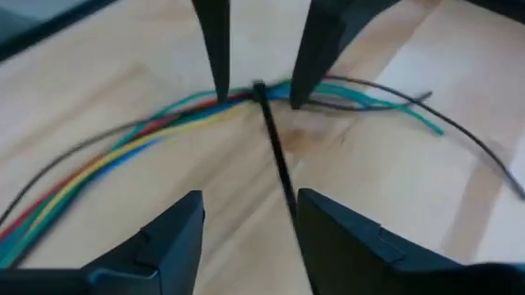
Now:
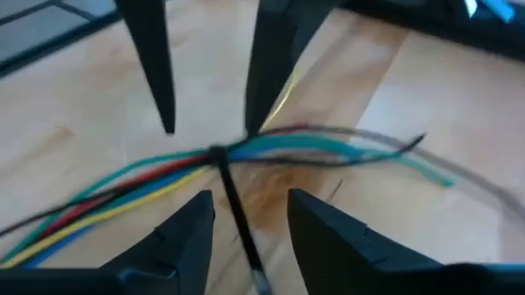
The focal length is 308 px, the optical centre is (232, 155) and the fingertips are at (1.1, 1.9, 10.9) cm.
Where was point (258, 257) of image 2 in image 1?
[286, 170]
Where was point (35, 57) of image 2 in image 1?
out of view
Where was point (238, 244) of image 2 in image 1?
[271, 159]
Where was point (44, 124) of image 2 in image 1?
[123, 59]
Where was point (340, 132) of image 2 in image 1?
[360, 83]
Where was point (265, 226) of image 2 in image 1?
[292, 150]
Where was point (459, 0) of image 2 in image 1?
out of view
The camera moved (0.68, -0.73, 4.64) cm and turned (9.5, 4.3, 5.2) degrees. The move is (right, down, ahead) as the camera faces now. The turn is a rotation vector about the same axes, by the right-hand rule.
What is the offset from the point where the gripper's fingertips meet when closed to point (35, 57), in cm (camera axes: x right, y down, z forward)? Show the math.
Match in image 1: out of view, so can't triangulate
Depth by eye ≈ 20.3 cm
Right of the camera ≈ -13.2 cm
Down from the camera ≈ -6.6 cm
From the fingertips = (right, down, depth) - fingertips = (-13.2, -6.6, 20.3) - (1.1, 1.9, 10.9) = (-14.3, -8.5, 9.4) cm
Would closing now pinch that exact spot? no
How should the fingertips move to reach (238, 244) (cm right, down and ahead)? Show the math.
Match in image 1: (271, 159)
Lens distortion: small
Corrected for the turn = (271, 159) rotated by (-9.5, -4.3, -5.2) degrees = (251, 208)
Parallax in y = 208 - 244 = -36 px
Pixels from centre = 208 - 155 = 53 px
Depth = (focal length × move down - pixels from centre × move ahead) / parallax = (308 × (-0.73) - 53 × 4.64) / (-36) = (-224.84 - 245.92) / (-36) = -470.76 / (-36) = 13.1 cm
Right of the camera = (x - centre x) × depth / focal length = (238 - 232) × 13.1 / 308 = 0.3 cm
Down from the camera = (y - centre y) × depth / focal length = (244 - 155) × 13.1 / 308 = 3.8 cm
From the fingertips = (right, down, depth) - fingertips = (0.3, 3.8, 13.1) - (1.1, 1.9, 10.9) = (-0.8, 1.9, 2.2) cm
Would closing now pinch that exact spot? no
